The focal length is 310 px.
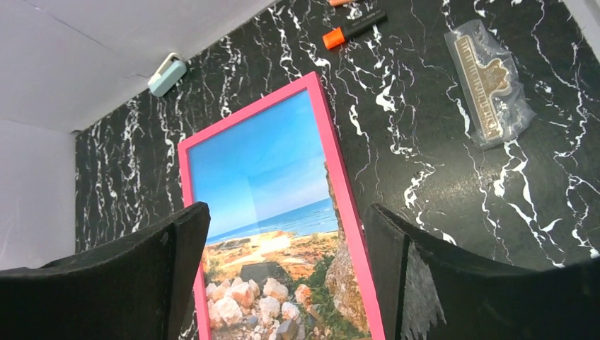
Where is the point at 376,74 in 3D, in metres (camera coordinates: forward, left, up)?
(0.477, -0.118, 0.153)

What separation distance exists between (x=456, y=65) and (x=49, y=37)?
2.453 ft

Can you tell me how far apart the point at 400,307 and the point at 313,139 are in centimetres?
41.3

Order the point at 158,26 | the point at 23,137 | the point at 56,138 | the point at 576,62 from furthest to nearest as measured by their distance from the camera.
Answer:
1. the point at 56,138
2. the point at 23,137
3. the point at 158,26
4. the point at 576,62

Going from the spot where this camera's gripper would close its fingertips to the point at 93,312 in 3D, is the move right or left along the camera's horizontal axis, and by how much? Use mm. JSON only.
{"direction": "left", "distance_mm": 37}

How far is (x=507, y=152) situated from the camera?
37.7 centimetres

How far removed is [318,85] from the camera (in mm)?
503

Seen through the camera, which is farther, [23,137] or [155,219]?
[23,137]

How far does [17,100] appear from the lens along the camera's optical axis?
0.749m

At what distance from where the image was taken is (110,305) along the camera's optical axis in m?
0.072

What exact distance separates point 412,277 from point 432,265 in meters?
0.015

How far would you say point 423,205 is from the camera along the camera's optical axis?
41.4cm

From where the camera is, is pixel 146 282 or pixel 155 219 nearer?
pixel 146 282

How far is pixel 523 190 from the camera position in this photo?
363mm

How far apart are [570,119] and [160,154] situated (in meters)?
0.724

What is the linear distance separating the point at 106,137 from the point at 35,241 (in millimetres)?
311

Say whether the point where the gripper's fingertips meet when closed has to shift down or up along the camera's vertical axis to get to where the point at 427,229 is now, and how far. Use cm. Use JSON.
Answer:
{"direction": "down", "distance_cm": 5.7}

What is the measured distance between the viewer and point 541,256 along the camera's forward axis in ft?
1.131

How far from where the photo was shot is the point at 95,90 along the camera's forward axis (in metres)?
0.766

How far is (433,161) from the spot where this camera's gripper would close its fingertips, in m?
0.330

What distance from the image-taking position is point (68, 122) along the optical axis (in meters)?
0.870

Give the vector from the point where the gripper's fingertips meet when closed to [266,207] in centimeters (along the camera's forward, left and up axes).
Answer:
(37.2, 5.0, -4.1)

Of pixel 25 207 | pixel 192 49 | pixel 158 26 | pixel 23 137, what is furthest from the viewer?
pixel 23 137

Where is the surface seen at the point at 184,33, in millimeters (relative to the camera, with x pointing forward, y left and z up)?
(657, 251, 301)

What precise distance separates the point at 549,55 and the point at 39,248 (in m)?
1.094

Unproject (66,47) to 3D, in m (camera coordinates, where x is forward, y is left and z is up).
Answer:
(0.633, 0.488, 0.263)

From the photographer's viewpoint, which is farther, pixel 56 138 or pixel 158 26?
pixel 56 138
